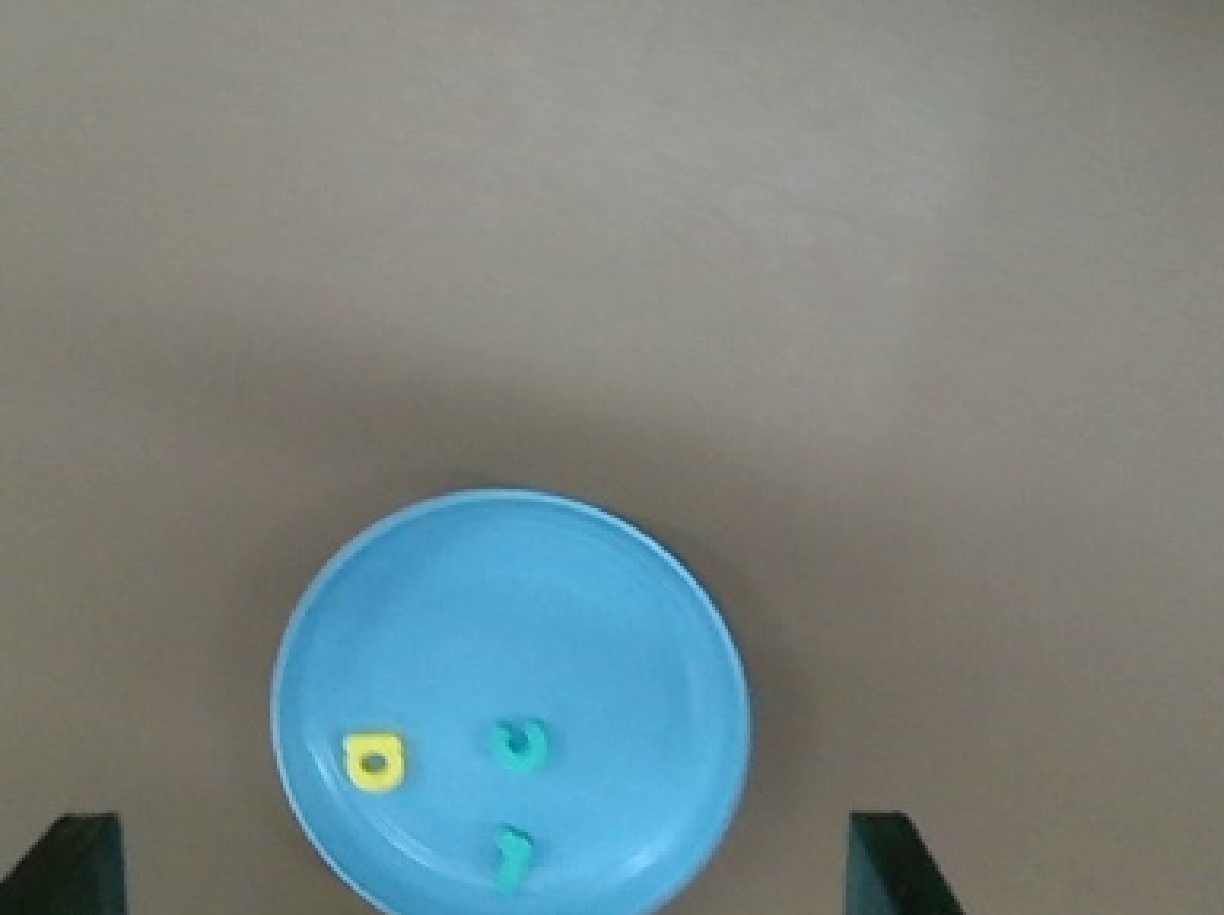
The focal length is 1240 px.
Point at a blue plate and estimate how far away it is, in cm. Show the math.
Pixel: (510, 687)
Opposite edges: (275, 721), (748, 721)
Span in pixels = 748 - 275 = 473 px
Physical span ≈ 19.8 cm
Depth = focal length * physical span / span in pixels = 1240 * 19.8 / 473 = 51.9 cm
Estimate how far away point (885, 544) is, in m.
0.519
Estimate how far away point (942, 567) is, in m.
0.518
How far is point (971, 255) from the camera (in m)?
0.503
